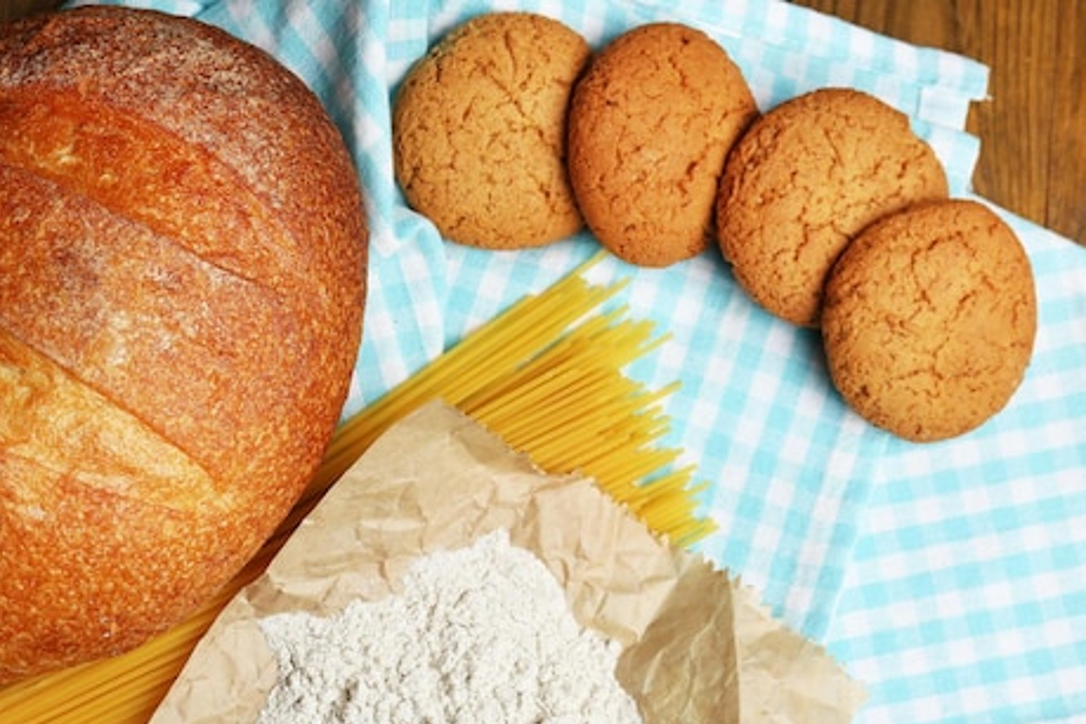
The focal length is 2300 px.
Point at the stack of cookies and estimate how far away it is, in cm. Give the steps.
Position in the image: (733, 192)
Endpoints: (411, 69), (1030, 333)
Span in the image = sqrt((1030 - 411)^2 + (333 - 69)^2) = 673 px
Real span ≈ 16.0 cm
Depth = focal length * real span / span in the image = 2300 * 16.0 / 673 = 54.7 cm
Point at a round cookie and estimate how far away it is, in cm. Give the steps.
Position in the image: (655, 140)
Endpoints: (633, 262), (676, 24)
Span in the image = sqrt((676 - 633)^2 + (262 - 24)^2) = 242 px
Real span ≈ 5.8 cm
Depth = focal length * real span / span in the image = 2300 * 5.8 / 242 = 55.1 cm
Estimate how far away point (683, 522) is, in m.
0.56
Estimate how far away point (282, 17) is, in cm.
57.7
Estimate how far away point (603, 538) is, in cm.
54.7
